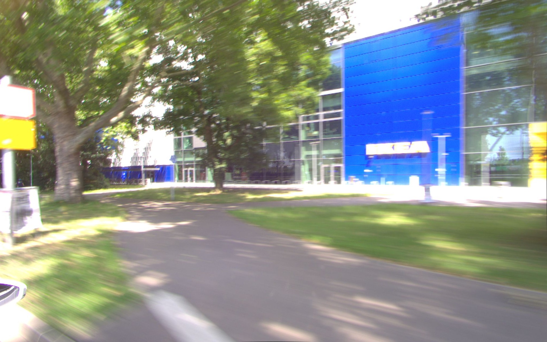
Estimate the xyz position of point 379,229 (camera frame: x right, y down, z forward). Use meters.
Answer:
(2.54, 1.22, 6.70)

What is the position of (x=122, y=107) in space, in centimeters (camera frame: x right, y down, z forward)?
(-681, -295, 1257)

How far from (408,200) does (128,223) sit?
612 inches

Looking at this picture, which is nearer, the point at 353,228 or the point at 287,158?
the point at 353,228

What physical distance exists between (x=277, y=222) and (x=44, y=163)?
1507 inches

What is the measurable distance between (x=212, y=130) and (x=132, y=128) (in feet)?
24.6

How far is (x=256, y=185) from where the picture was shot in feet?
114

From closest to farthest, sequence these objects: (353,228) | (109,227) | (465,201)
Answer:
(353,228)
(109,227)
(465,201)

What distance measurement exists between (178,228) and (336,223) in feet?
15.2

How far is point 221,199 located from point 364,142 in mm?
17582

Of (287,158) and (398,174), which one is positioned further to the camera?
(287,158)

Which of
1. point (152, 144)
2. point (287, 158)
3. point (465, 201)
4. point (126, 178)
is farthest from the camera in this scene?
point (152, 144)

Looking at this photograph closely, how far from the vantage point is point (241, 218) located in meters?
10.1

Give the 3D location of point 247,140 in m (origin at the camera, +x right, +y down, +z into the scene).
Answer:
(-2.30, -3.06, 24.66)

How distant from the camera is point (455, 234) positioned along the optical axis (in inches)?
221

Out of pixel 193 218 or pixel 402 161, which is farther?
pixel 402 161

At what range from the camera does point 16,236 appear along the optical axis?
6533mm

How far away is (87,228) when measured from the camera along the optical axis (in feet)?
26.6

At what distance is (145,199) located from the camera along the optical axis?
21.1 meters

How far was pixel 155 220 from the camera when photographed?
10109 millimetres

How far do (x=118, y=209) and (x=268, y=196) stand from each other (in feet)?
35.1

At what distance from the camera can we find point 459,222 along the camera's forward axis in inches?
296

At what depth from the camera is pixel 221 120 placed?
96.9 ft
